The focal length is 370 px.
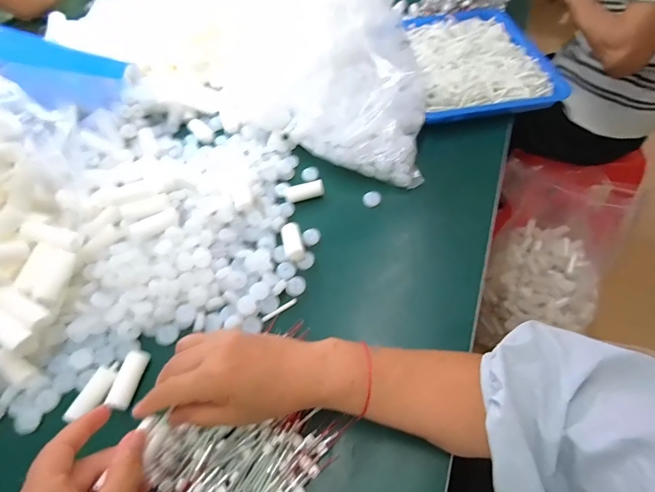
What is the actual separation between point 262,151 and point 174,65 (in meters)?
0.233

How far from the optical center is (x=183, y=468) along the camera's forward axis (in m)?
0.316

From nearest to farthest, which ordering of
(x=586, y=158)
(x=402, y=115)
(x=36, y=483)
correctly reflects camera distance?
(x=36, y=483)
(x=402, y=115)
(x=586, y=158)

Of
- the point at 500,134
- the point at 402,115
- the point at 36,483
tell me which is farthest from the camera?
the point at 500,134

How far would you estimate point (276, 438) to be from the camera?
0.321 metres

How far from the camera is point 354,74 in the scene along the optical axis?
1.746 ft

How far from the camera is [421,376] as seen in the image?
301mm

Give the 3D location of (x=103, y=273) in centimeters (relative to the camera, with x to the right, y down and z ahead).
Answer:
(-24.3, 3.0, 42.9)

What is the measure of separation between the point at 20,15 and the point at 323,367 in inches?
45.09

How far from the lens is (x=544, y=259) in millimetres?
880

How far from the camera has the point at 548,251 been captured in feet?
2.985

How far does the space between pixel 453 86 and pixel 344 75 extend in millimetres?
172

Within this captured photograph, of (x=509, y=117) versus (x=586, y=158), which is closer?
(x=509, y=117)

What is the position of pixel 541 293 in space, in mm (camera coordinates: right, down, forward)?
(515, 114, 846)

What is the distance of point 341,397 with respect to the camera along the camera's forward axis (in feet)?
0.942

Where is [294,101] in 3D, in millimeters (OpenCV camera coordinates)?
(-47, -214, 557)

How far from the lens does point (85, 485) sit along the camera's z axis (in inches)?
10.30

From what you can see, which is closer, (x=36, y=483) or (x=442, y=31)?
(x=36, y=483)

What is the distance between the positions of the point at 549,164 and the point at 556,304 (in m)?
0.330

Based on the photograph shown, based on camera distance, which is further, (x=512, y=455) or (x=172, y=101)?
(x=172, y=101)

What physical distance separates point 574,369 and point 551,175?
728 millimetres

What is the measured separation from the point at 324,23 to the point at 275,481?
22.74 inches

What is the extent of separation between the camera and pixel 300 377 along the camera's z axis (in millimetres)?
288
